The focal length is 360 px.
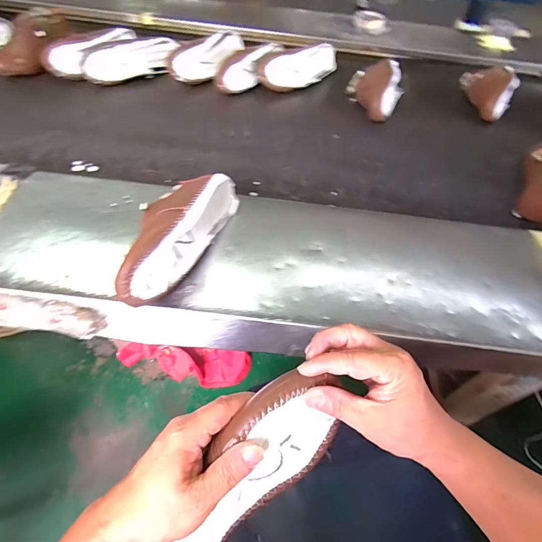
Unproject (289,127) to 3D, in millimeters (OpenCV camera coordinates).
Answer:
(38, -299, 752)

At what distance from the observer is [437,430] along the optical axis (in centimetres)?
28.3

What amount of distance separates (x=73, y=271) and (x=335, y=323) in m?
0.352

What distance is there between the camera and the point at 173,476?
0.268m

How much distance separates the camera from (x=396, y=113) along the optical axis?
0.816 m

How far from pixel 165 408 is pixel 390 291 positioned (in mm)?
780

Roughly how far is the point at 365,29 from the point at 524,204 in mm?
673

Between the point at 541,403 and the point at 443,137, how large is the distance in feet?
2.671

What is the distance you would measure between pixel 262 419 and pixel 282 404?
0.066ft

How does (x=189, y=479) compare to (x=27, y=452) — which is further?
(x=27, y=452)

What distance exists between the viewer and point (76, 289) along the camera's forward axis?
456 mm

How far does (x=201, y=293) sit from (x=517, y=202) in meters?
0.595

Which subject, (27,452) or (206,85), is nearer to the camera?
(206,85)

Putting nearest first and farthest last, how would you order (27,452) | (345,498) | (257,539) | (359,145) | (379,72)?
(257,539), (345,498), (359,145), (379,72), (27,452)

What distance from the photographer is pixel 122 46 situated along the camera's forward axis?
793 millimetres

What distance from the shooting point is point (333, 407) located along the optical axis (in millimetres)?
295

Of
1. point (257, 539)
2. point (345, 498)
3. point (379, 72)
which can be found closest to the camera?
point (257, 539)

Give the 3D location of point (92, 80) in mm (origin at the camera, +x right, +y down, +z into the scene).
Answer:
(-385, -411, 777)

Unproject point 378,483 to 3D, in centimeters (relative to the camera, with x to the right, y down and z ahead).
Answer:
(14.6, 28.8, 49.0)

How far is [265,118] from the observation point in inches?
30.51

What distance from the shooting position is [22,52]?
2.487 feet

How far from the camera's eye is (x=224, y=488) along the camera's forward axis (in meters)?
0.272

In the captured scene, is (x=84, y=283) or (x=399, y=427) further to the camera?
(x=84, y=283)
